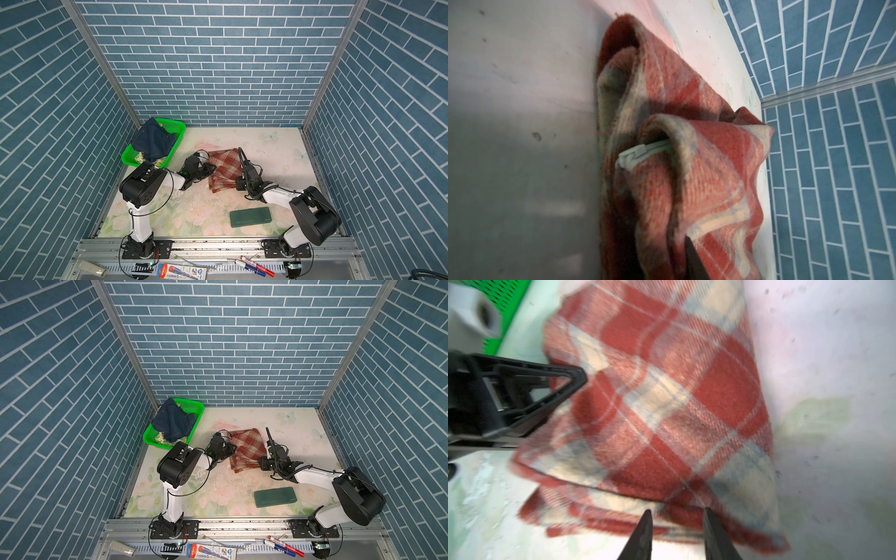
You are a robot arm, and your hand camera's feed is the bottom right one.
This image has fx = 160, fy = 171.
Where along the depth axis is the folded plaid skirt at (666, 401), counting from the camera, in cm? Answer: Looks like 11.6 centimeters.
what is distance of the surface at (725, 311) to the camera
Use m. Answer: 0.107 meters from the camera.
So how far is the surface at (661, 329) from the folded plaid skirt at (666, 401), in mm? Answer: 51 millimeters
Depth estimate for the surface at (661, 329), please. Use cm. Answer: Estimated at 11.8 centimeters.
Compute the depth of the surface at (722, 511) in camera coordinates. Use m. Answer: Maybe 0.096 meters.
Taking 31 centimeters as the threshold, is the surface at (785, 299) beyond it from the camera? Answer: Nope.
